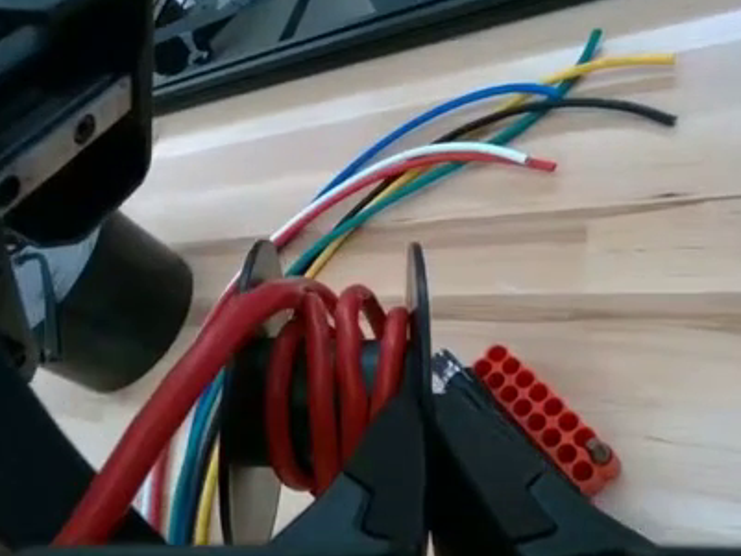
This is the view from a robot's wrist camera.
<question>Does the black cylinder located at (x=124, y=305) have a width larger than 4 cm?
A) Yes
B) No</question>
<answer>A)</answer>
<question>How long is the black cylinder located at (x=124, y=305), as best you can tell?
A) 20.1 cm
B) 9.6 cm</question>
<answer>B)</answer>
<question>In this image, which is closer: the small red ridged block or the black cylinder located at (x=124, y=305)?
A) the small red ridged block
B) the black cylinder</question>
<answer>A)</answer>
